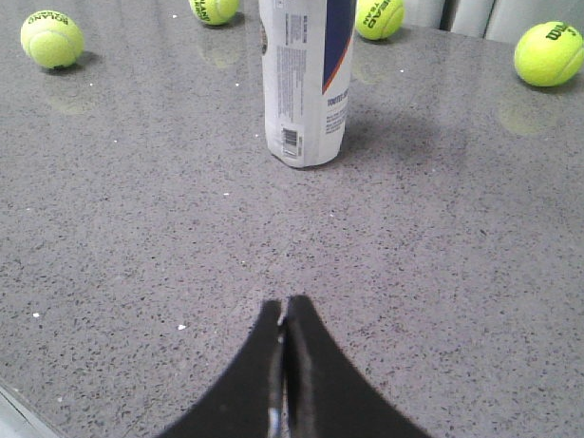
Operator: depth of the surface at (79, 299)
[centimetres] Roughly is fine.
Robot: 33 centimetres
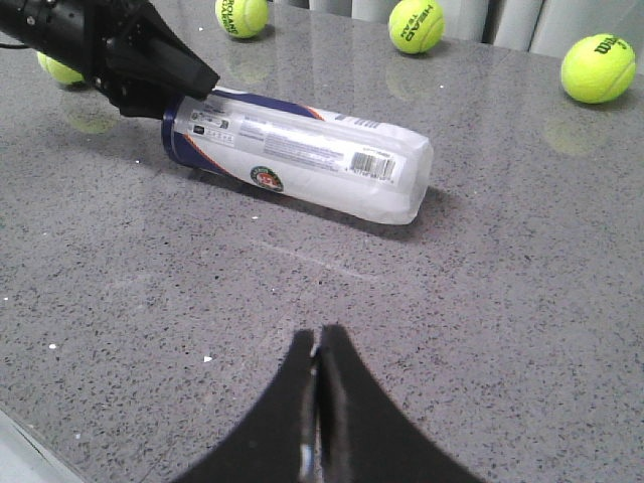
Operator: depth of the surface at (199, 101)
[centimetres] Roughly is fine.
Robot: 40 centimetres
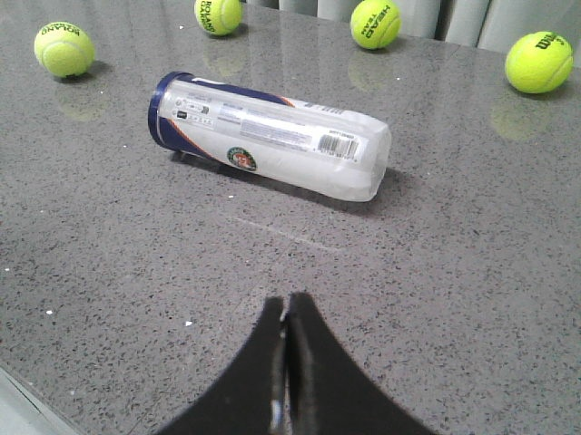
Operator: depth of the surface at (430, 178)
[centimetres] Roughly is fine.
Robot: 42 centimetres
